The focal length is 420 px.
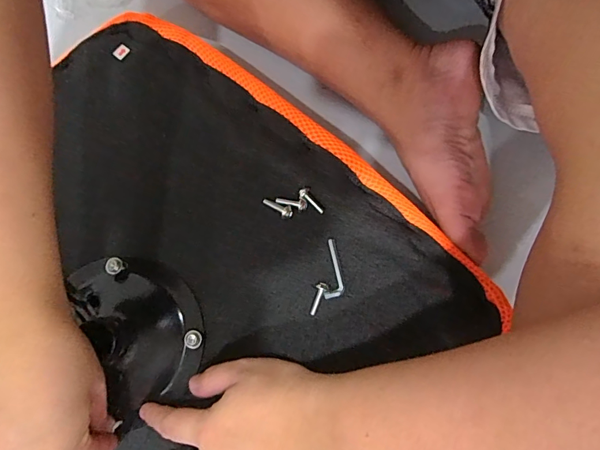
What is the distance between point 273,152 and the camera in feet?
1.133

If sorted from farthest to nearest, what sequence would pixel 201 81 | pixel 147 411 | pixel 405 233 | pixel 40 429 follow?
pixel 201 81, pixel 405 233, pixel 147 411, pixel 40 429

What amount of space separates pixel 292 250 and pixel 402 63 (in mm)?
194

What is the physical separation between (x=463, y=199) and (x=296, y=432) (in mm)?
214

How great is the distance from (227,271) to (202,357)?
67mm

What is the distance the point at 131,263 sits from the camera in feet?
1.077

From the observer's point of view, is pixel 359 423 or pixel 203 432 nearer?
pixel 359 423

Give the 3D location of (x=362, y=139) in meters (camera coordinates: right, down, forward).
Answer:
(0.063, -0.086, 0.416)

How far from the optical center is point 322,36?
0.368 m

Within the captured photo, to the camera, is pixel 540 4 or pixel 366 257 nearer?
pixel 540 4

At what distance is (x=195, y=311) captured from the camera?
321 millimetres

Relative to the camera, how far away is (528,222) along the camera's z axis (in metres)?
0.389

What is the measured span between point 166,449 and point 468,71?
1.249 feet

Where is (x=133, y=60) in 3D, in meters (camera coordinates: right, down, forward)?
(-0.148, -0.146, 0.369)

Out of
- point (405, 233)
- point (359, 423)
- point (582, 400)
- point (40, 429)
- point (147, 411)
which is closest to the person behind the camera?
point (582, 400)

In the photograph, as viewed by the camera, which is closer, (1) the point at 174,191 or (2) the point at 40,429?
(2) the point at 40,429

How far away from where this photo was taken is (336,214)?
1.085 feet

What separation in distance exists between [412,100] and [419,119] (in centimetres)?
1.8

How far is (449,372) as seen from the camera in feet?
0.585

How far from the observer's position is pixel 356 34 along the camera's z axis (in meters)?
0.365

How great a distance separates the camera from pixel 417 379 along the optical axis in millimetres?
187

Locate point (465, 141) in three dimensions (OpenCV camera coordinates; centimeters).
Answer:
(14.4, -7.3, 36.1)

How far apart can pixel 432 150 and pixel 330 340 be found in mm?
179
